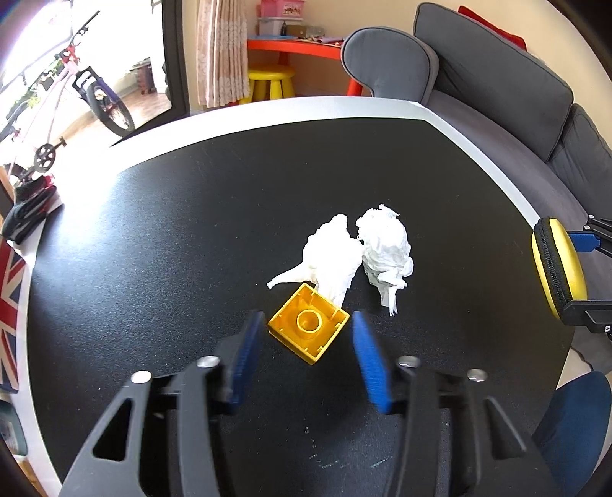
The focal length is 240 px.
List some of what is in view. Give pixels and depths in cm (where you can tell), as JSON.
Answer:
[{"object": "yellow stool", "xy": [274, 80], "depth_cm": 93.5}, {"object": "yellow toy brick", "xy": [308, 328], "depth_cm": 11.8}, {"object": "black table", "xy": [152, 249], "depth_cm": 15.5}, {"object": "grey sofa", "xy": [516, 95]}]

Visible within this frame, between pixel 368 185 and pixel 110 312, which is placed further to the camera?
pixel 368 185

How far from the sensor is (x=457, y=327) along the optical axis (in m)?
0.147

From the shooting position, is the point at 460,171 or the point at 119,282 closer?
the point at 119,282

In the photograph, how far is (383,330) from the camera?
0.467 feet

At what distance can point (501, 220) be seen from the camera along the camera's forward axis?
225 mm

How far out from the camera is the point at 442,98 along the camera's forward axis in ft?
1.917

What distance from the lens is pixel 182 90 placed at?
35.37 inches

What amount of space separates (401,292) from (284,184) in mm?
134

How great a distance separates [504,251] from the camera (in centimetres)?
19.6

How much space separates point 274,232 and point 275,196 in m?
0.039

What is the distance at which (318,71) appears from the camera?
1.096m

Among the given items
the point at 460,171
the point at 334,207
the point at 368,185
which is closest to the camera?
the point at 334,207

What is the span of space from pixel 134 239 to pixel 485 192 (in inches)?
16.14

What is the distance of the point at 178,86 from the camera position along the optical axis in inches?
33.92

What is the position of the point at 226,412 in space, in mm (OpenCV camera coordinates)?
(-28, 51, 64)

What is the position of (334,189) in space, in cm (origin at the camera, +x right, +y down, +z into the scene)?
(2.4, -6.4, 20.6)

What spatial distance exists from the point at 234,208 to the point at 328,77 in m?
1.428
